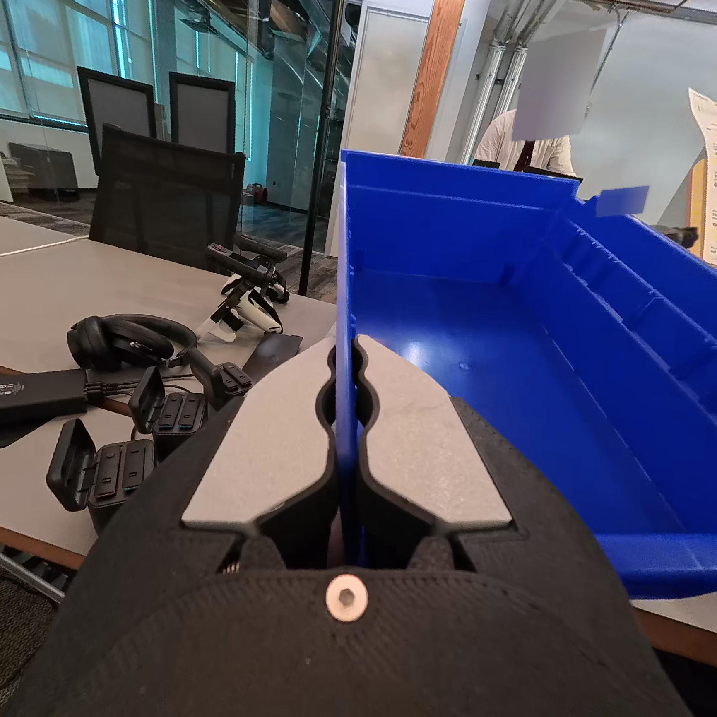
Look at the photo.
Need the farther of the handheld controller at pixel (248, 299) and the empty blue bin at pixel (554, 313) from the camera.
Answer:
the handheld controller
How far away from the viewer does the black chair at pixel (167, 200) sit?
Answer:
97.1 centimetres
9 centimetres — is the spot at pixel (676, 355) closer than that to the camera? True or false?
Answer:
false
What's the range from the camera to the grey table at pixel (37, 296)?
Answer:
63.7 centimetres
Depth difference? the spot at pixel (683, 126) vs. the spot at pixel (658, 359).
Answer:
354.8 centimetres
